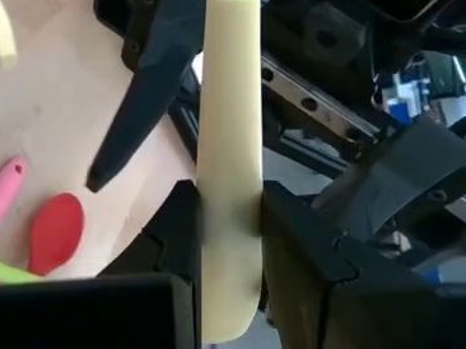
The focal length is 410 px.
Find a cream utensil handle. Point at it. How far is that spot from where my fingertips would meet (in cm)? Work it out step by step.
Where the fingertips would meet: pixel (229, 196), depth ~ 11.0 cm
Cream utensil handle: pixel (229, 147), depth ~ 9.3 cm
Ahead = object depth - fingertip depth = 9.3 - 11.0 = -1.7 cm
Right of the fingertips ~ -0.2 cm
Down from the fingertips ~ -1.4 cm
Straight-line distance = sqrt(ahead**2 + right**2 + down**2) = sqrt((-1.7)**2 + (-0.2)**2 + (-1.4)**2) = 2.2 cm
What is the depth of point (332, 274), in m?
0.060
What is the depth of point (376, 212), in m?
0.121
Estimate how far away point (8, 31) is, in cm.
19.6
